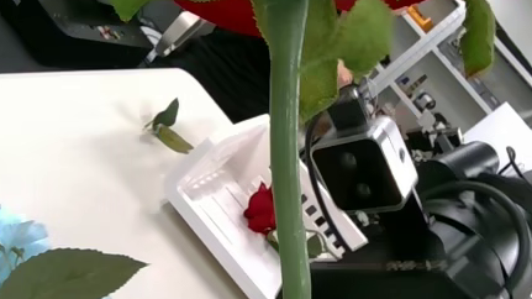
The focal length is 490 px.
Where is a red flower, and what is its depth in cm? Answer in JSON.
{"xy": [259, 213], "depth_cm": 77.5}
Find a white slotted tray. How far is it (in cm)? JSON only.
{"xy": [212, 188], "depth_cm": 77.2}
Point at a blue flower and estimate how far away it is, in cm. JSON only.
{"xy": [5, 242], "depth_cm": 34.3}
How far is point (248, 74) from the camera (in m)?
1.539
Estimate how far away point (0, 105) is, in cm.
54.2
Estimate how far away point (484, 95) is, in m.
4.815
